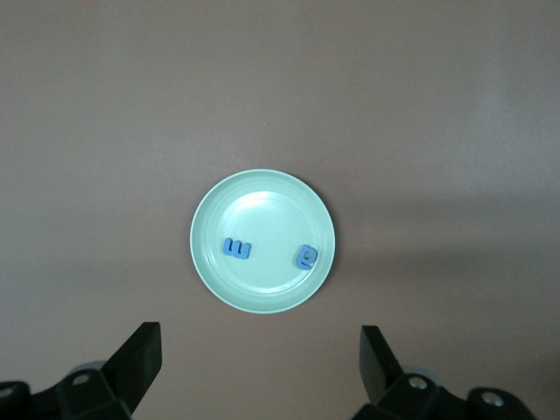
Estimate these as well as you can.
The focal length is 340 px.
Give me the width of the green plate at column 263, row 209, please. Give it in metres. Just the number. 0.198
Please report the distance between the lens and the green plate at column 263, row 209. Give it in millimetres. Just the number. 478
